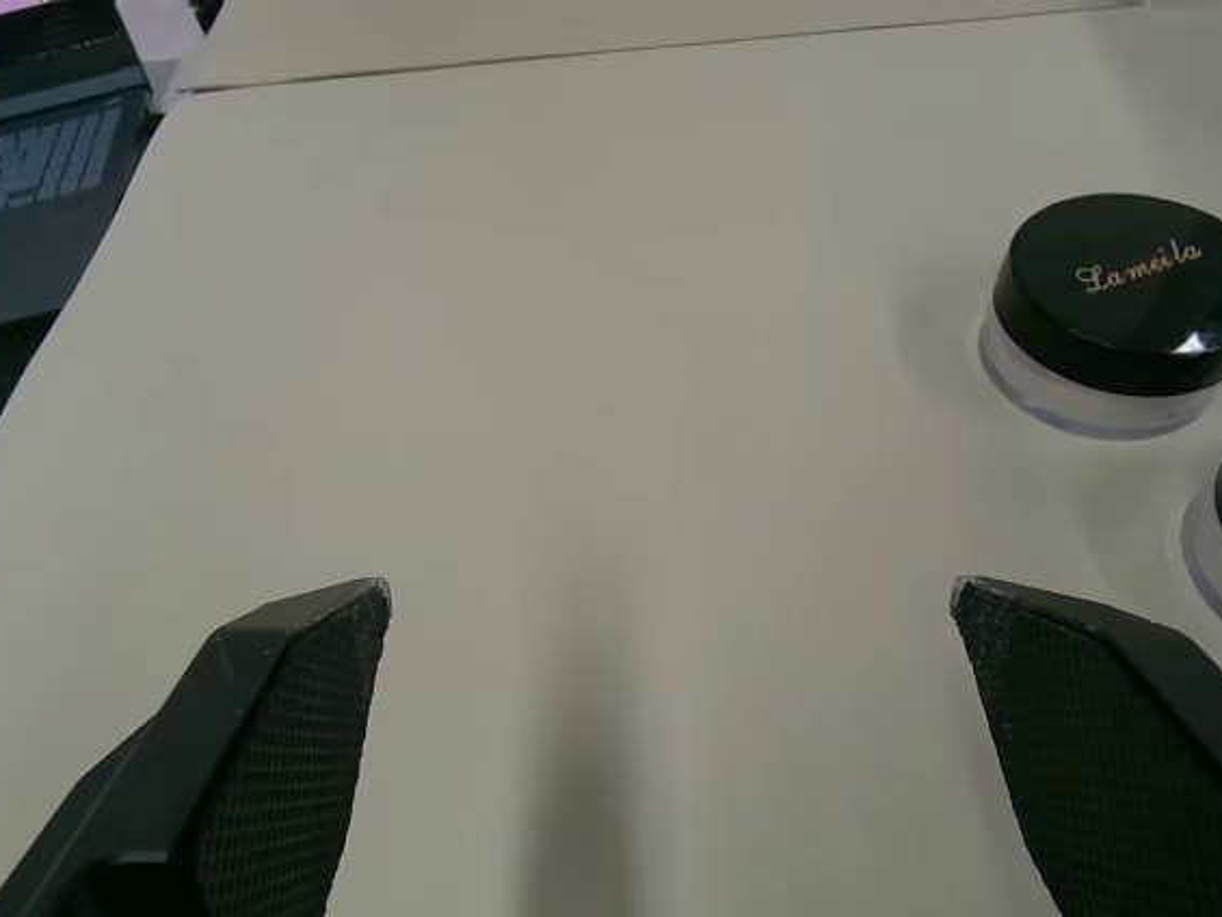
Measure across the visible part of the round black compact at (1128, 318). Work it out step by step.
True span: about 5.3 cm
Opposite edges: (1091, 432), (1168, 202)
Span in pixels = sqrt((1168 - 1091)^2 + (432 - 202)^2) = 243 px
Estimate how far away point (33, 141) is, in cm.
60.1
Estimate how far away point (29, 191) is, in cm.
56.3
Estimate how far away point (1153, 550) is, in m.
0.165
